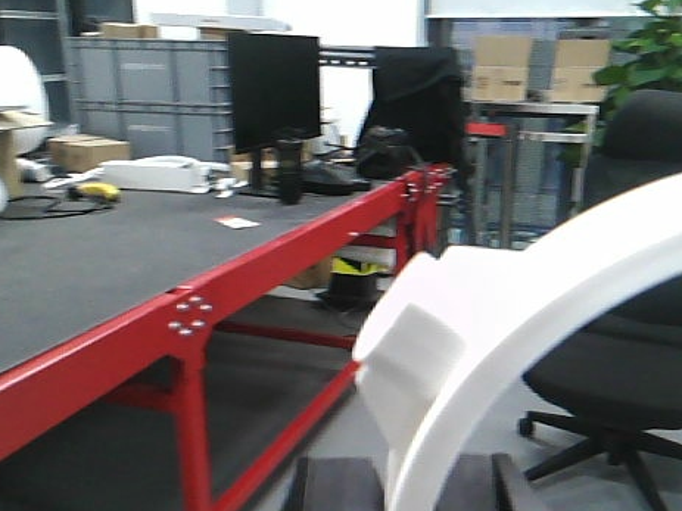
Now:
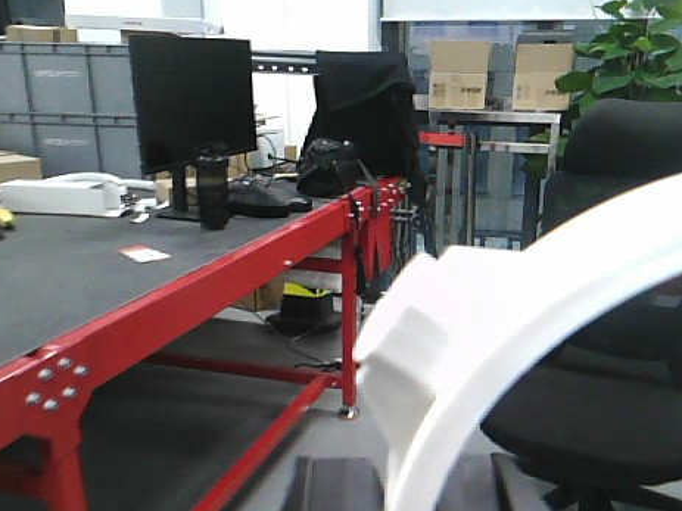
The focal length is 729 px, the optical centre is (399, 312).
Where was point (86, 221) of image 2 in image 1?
[177, 196]
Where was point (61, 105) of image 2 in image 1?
[146, 94]
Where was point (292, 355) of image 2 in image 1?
[341, 328]
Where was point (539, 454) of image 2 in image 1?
[576, 406]
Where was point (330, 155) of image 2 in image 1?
[387, 141]
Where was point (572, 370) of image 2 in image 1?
[603, 334]
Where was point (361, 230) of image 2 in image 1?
[413, 209]
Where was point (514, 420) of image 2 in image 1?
[556, 374]
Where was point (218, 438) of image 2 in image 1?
[278, 399]
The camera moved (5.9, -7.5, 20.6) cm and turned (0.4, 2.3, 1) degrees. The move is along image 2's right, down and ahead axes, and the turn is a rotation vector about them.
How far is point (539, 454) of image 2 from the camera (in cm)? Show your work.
Match in image 1: (576, 406)
Lens distortion: small
Corrected for the turn = (576, 406) rotated by (-0.4, -2.3, -1) degrees = (547, 407)
Disparity in y = 407 − 454 = -47 px
Pixels from centre = 407 − 312 = 95 px
Depth = (focal length × move down − pixels from centre × move ahead) ÷ disparity = (729 × (-7.5) − 95 × 20.6) ÷ (-47) = (-5467.5 − 1957) ÷ (-47) = -7424.5 ÷ (-47) = 158.0 cm
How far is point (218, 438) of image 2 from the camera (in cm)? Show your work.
Match in image 1: (278, 399)
Lens distortion: small
Corrected for the turn = (278, 399) rotated by (-0.4, -2.3, -1) degrees = (249, 407)
Disparity in x = 249 − 218 = 31 px
Pixels from centre = 249 − 399 = -150 px
Depth = (focal length × move right − pixels from centre × move ahead) ÷ disparity = (729 × 5.9 − (-150) × 20.6) ÷ 31 = (4301.1 − (-3090)) ÷ 31 = 7391.1 ÷ 31 = 238.4 cm
